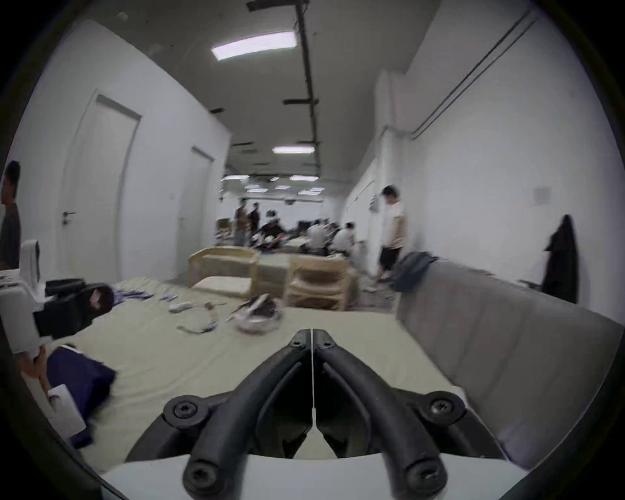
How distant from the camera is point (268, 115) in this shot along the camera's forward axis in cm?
540.4

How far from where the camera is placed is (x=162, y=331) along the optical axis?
55.9 centimetres

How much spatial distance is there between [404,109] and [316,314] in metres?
4.715

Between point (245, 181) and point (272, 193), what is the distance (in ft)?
4.612

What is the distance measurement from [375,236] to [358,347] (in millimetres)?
3564

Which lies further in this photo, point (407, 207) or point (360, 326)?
point (407, 207)

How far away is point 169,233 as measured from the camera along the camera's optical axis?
2346 mm

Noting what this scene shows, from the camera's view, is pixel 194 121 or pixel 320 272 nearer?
pixel 320 272

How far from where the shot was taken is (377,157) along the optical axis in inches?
158.63

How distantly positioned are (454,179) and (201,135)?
421.2 cm

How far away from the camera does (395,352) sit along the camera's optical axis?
64.1 cm

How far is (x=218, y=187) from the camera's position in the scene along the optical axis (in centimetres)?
360.3

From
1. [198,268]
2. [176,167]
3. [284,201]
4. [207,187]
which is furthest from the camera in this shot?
[284,201]

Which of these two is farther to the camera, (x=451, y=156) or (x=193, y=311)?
(x=451, y=156)

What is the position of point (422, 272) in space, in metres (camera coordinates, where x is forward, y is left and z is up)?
(0.739, -0.497, -0.100)

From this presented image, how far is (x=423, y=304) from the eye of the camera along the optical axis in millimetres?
701

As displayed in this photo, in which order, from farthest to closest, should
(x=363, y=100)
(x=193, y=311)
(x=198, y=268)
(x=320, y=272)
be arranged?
1. (x=363, y=100)
2. (x=320, y=272)
3. (x=198, y=268)
4. (x=193, y=311)

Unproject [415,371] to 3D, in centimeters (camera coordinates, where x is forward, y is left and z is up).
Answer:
(50.1, -36.7, -43.1)

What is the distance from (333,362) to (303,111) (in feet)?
23.043

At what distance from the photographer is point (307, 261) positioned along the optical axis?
1.499 m

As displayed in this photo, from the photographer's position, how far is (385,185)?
11.334 ft

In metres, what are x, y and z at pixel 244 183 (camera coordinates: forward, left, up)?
(7.493, 2.976, 2.968)

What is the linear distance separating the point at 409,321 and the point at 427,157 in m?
3.236
